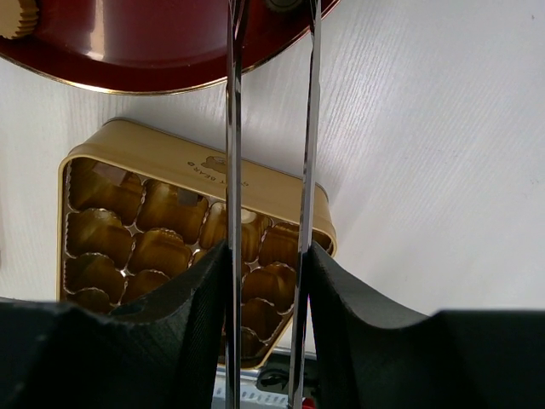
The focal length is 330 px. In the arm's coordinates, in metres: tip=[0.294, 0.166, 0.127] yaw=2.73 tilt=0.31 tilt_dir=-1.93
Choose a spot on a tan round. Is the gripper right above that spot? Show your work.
Tan round: pixel (18, 13)
Spot straight below the gripper: (273, 146)
Offset right in the image ≈ -0.137 m
Offset up in the image ≈ 0.086 m
Image right, in the arm's axes = (cos(yaw), sin(yaw)) = (cos(2.73), sin(2.73)) = (-0.916, 0.400)
Image up, in the arm's axes = (-sin(yaw), cos(yaw)) = (-0.400, -0.916)
Move = offset right * image right + offset up * image up = -0.137 * (-0.916, 0.400) + 0.086 * (-0.400, -0.916) = (0.091, -0.134) m
Goal = tip + move = (0.294, 0.166) + (0.091, -0.134) = (0.385, 0.032) m
Length of the move = sqrt(0.091^2 + (-0.134)^2) = 0.162 m
Lined up (within 0.02 m)? 0.162 >= 0.02, so no
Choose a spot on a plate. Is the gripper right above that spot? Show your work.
Plate: pixel (156, 47)
Spot straight below the gripper: (273, 146)
Offset right in the image ≈ -0.072 m
Offset up in the image ≈ 0.068 m
Image right, in the arm's axes = (cos(yaw), sin(yaw)) = (cos(2.73), sin(2.73)) = (-0.916, 0.400)
Image up, in the arm's axes = (-sin(yaw), cos(yaw)) = (-0.400, -0.916)
Move = offset right * image right + offset up * image up = -0.072 * (-0.916, 0.400) + 0.068 * (-0.400, -0.916) = (0.039, -0.091) m
Goal = tip + move = (0.294, 0.166) + (0.039, -0.091) = (0.333, 0.075) m
Length of the move = sqrt(0.039^2 + (-0.091)^2) = 0.099 m
Lined up (within 0.02 m)? 0.099 >= 0.02, so no
